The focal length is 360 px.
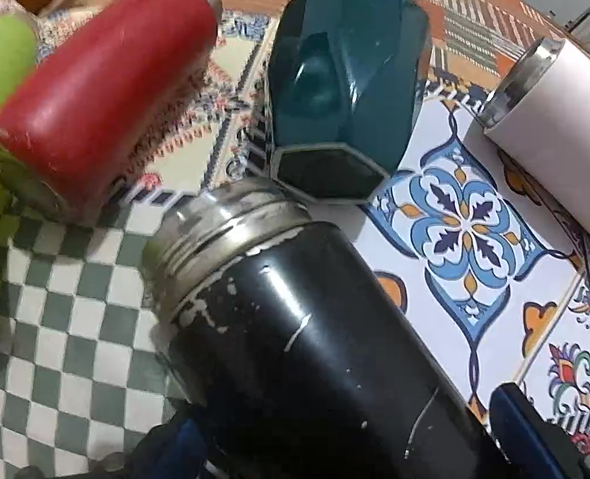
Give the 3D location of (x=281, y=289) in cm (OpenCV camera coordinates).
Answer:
(-0.3, 1.2, 8.2)

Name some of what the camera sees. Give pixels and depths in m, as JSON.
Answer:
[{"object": "black flask", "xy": [322, 369], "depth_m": 0.077}]

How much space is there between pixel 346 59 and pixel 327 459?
0.12 m

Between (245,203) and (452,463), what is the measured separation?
8.5 centimetres

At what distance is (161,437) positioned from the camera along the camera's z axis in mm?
78

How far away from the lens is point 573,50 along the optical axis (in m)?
0.13

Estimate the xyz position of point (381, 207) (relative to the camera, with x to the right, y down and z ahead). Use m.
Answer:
(0.040, -0.015, 0.162)

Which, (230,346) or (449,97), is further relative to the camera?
(449,97)

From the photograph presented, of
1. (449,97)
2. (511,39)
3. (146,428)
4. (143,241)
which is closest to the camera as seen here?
(146,428)

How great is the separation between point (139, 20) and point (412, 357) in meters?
0.16

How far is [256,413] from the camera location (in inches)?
3.06

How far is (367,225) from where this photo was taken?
0.16 meters

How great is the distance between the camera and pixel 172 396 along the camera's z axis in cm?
11.5

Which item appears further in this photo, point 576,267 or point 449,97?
point 449,97

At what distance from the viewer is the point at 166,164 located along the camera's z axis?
155 millimetres

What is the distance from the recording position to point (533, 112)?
0.14 meters

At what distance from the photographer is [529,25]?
0.76m

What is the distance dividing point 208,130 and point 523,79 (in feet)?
0.52
